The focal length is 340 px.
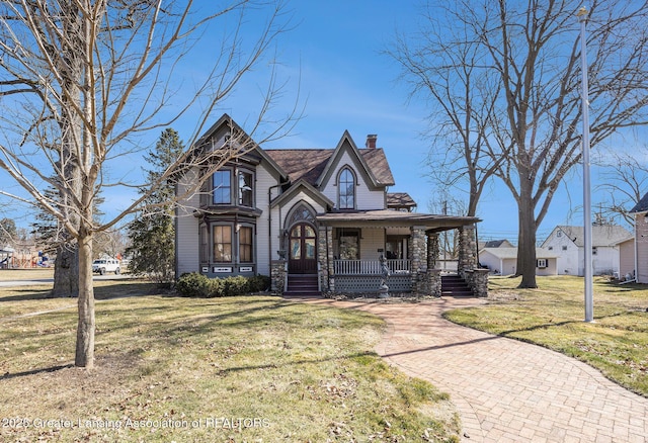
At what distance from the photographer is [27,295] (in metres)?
16.2

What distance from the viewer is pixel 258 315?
10812 mm

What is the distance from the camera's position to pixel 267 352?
6785 mm

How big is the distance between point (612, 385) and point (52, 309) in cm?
1578

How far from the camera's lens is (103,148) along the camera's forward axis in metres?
5.36

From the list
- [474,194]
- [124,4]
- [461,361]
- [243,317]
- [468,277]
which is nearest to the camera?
[124,4]

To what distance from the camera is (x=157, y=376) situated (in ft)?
18.0

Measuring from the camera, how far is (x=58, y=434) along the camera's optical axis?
385 cm

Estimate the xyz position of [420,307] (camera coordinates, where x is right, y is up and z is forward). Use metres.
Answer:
(3.71, -3.32, 13.07)

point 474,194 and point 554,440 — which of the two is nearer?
point 554,440

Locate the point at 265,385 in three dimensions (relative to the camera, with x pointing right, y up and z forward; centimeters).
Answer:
(-89, -251, 520)

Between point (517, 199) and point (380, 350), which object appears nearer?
point (380, 350)

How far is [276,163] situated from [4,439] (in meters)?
18.4

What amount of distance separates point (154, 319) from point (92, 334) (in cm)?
475

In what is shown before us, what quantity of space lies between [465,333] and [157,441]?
24.7 ft

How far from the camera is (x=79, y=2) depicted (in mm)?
4309

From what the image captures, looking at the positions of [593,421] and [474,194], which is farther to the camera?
[474,194]

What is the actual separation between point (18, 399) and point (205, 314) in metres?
6.49

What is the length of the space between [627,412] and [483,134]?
74.5 feet

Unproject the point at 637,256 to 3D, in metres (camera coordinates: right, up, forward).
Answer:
(22.76, -2.54, 24.73)

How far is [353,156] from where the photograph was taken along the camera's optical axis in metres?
20.2

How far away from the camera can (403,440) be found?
3.83m

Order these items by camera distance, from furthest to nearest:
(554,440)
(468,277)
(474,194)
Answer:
(474,194) → (468,277) → (554,440)
